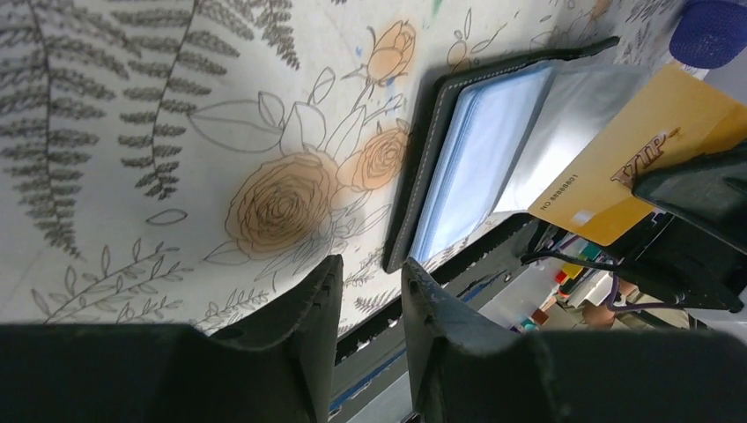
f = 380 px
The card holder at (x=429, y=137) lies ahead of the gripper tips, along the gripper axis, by 1 inch.
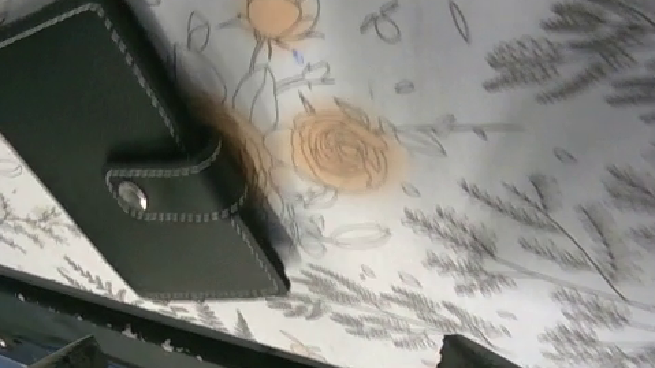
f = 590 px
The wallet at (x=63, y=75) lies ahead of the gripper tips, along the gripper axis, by 2 inches.
